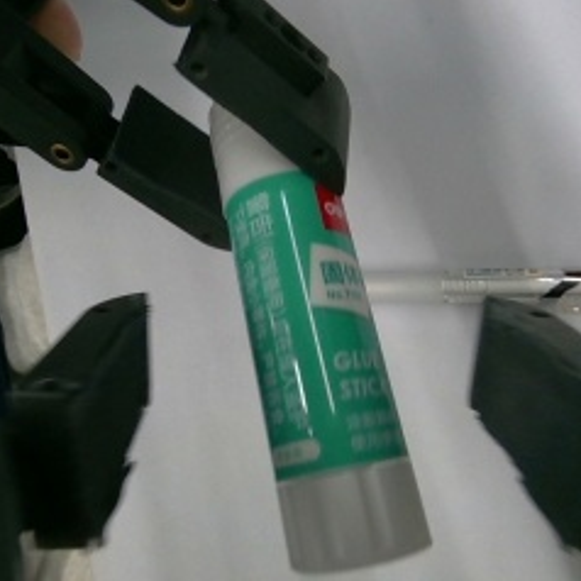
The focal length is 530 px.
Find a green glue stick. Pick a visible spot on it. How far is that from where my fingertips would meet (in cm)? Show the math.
Where the fingertips would meet: at (299, 319), depth ~ 11.2 cm
Green glue stick: at (347, 482), depth ~ 7.0 cm
Ahead = object depth - fingertip depth = 7.0 - 11.2 = -4.2 cm
Right of the fingertips ~ 0.3 cm
Down from the fingertips ~ 1.9 cm
Distance = sqrt(ahead**2 + right**2 + down**2) = sqrt((-4.2)**2 + 0.3**2 + 1.9**2) = 4.6 cm
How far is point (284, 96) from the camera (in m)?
0.08
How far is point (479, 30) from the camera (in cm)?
19.9
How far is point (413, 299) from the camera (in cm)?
19.4
